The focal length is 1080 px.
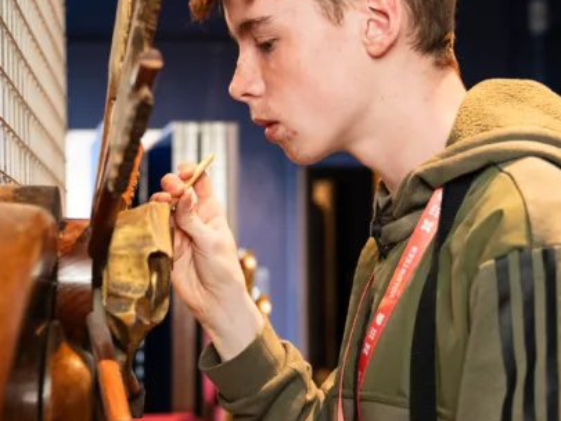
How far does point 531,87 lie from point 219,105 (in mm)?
5246

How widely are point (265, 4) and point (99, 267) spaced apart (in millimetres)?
488

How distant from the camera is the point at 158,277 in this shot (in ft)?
1.83

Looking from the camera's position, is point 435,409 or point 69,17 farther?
point 69,17

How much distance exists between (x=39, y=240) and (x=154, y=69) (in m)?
0.07

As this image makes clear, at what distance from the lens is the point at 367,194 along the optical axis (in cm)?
597

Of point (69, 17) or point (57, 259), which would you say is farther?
point (69, 17)

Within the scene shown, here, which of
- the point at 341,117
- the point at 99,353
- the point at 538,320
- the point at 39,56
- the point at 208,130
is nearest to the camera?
the point at 99,353

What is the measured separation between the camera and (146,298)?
1.78 feet

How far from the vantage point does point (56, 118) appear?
1432 millimetres

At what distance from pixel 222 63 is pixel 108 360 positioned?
19.1 feet

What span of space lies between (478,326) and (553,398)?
71 millimetres

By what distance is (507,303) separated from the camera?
2.43 feet

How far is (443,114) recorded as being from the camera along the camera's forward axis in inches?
40.5

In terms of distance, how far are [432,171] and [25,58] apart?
1.37 feet

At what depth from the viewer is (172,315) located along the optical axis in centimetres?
411

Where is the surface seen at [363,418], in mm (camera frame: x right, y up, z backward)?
(67, -170, -891)

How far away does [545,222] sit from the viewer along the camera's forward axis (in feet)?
2.48

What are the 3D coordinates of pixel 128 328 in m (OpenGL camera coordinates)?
(-0.08, -0.06, -0.54)

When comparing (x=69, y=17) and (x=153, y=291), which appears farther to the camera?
(x=69, y=17)

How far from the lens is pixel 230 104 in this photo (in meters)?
6.16

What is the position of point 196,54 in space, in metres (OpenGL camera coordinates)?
(-0.48, 0.89, -6.13)

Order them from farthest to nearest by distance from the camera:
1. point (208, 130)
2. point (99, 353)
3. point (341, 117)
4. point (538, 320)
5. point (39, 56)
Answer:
point (208, 130) → point (39, 56) → point (341, 117) → point (538, 320) → point (99, 353)
